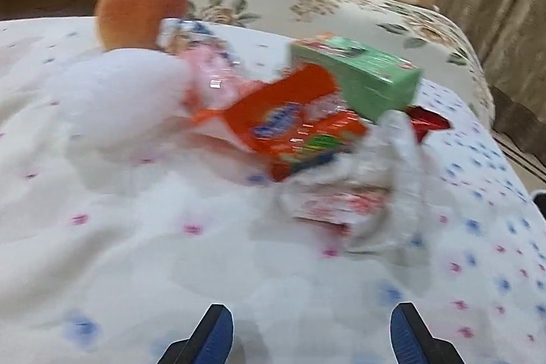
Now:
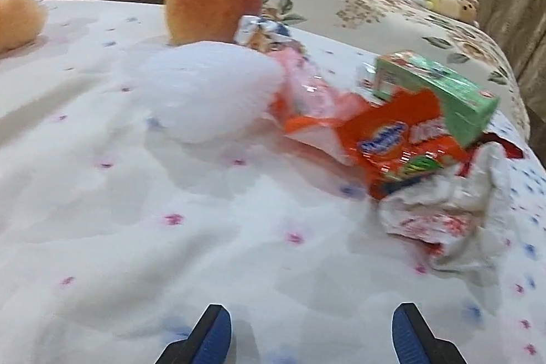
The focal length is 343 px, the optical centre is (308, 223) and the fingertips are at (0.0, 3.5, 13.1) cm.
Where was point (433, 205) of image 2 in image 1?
[337, 184]
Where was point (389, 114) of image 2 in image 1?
[278, 96]
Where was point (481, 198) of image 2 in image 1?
[386, 172]
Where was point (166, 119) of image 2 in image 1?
[78, 127]
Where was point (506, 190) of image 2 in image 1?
[418, 162]
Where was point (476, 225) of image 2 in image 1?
[385, 201]
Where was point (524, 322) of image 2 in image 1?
[460, 302]
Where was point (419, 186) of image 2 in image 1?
[321, 166]
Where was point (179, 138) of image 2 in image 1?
[95, 144]
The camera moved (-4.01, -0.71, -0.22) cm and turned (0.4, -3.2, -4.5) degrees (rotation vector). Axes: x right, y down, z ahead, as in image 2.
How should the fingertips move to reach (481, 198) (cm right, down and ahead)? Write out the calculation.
In image 1: (386, 172)
Lens distortion: too large to triangulate
Depth ≈ 15.1 cm
Right of the camera ≈ 8.4 cm
Down from the camera ≈ -1.2 cm
Offset = (right, down, depth) - fingertips = (8.4, -1.2, 15.1) - (0.0, 3.5, 13.1) = (8.4, -4.7, 2.0) cm
Between the fingers? no
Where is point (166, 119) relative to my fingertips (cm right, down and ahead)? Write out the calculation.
In image 1: (78, 127)
Lens distortion: too large to triangulate
Depth ≈ 16.2 cm
Right of the camera ≈ -7.4 cm
Down from the camera ≈ -5.4 cm
Offset = (right, down, depth) - fingertips = (-7.4, -5.4, 16.2) - (0.0, 3.5, 13.1) = (-7.4, -8.9, 3.1) cm
Between the fingers? no
